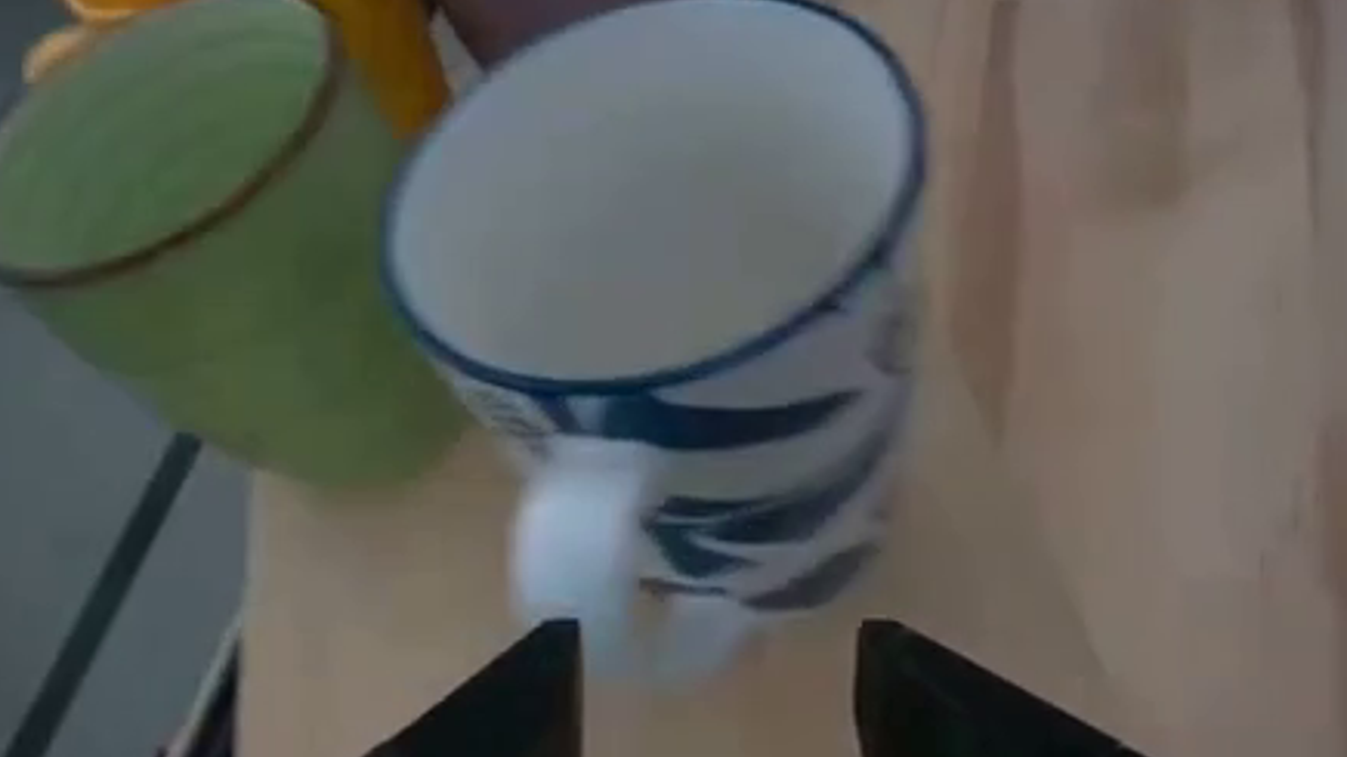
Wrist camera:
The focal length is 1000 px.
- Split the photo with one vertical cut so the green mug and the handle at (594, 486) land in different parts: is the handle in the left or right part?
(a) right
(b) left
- a
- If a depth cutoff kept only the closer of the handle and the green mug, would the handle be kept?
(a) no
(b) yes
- b
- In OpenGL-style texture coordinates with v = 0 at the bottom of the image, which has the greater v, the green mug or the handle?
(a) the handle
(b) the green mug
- b
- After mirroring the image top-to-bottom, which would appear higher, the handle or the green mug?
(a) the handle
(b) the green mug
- a
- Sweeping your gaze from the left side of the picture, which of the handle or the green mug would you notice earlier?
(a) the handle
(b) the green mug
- b
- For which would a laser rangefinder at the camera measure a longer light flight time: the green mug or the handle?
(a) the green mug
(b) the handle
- a
